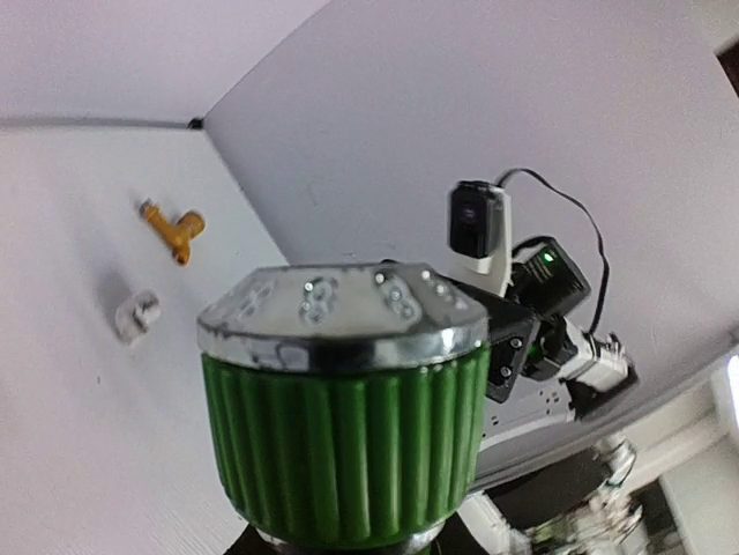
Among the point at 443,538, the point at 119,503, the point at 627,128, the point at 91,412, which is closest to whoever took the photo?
the point at 443,538

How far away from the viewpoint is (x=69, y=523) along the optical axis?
9.03 inches

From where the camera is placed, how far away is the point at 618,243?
0.614 m

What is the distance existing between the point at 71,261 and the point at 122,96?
1.106 feet

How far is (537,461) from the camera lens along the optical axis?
2.462 ft

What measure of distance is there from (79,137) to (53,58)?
0.131 metres

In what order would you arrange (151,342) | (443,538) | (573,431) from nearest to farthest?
(443,538) → (151,342) → (573,431)

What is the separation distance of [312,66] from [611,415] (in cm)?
95.1

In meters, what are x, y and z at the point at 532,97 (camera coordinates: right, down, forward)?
(0.304, -0.304, 0.602)

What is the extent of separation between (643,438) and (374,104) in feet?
17.716

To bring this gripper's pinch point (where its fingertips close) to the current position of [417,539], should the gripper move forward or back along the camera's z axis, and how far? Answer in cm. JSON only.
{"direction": "back", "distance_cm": 4.1}

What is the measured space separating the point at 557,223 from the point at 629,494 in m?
5.728

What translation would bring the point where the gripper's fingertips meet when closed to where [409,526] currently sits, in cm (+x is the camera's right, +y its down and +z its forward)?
(0.7, -1.2, -4.2)

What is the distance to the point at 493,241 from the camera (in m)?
0.273

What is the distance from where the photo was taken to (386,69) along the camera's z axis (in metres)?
0.665

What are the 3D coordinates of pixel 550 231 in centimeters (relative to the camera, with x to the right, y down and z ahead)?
(34.2, -7.0, 65.1)

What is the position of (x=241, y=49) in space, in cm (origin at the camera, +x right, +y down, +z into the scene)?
(-22.6, -42.4, 65.0)

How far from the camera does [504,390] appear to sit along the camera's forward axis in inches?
9.64

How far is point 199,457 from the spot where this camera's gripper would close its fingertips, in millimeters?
383

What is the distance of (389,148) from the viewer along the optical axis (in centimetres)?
70.2

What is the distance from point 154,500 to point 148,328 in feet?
0.612

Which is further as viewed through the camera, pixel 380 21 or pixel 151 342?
pixel 380 21

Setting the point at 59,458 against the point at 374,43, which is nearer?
the point at 59,458

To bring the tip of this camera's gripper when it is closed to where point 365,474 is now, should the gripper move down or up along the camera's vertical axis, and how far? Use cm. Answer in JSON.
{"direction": "up", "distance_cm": 2.3}

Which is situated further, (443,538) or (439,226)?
(439,226)

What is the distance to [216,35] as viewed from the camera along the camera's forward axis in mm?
565

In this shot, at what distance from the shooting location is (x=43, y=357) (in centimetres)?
29.4
